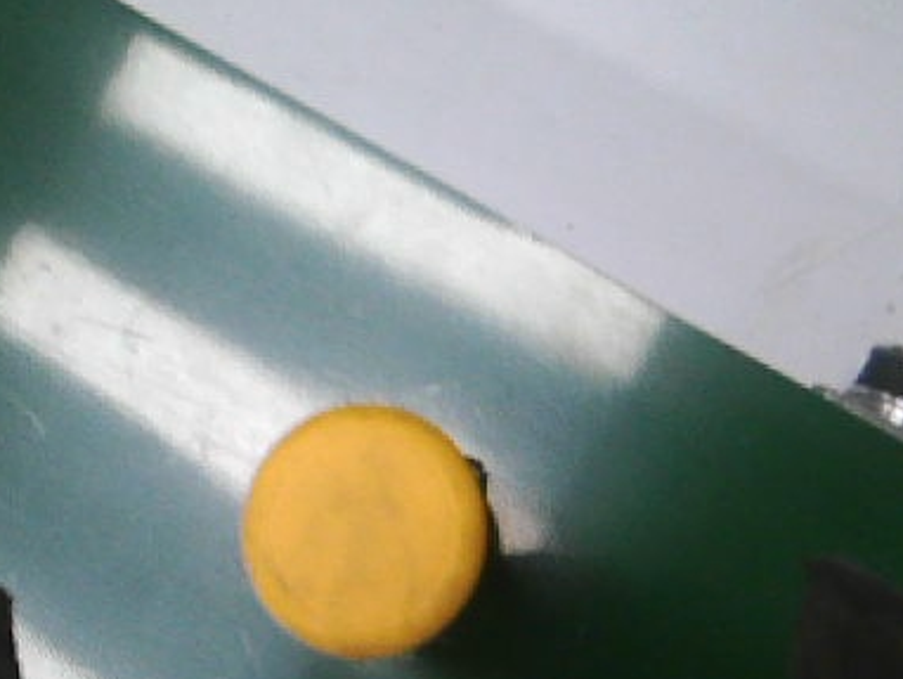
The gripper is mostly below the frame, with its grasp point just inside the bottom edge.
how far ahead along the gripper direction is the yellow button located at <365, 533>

about 4.2 cm

